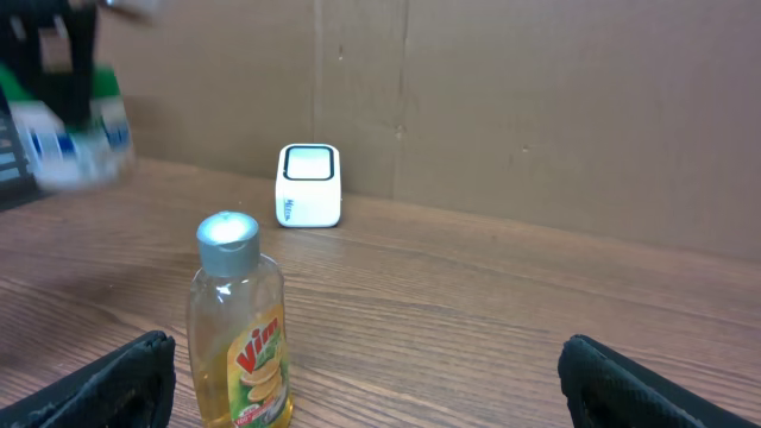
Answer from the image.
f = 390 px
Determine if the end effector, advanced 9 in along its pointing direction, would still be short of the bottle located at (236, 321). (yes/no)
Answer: No.
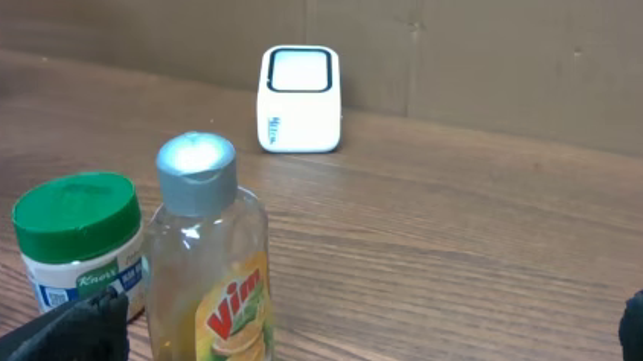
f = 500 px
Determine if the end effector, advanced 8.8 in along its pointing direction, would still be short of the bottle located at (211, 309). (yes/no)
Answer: No.
